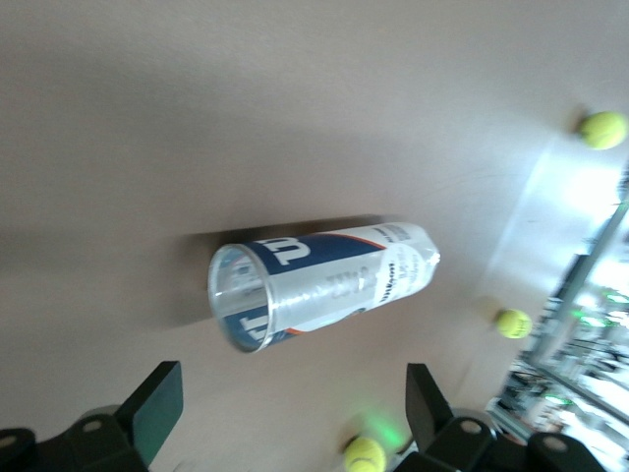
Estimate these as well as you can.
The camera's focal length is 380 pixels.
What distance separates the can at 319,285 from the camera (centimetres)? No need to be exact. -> ~27 cm
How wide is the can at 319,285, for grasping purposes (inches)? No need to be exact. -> ~3 in
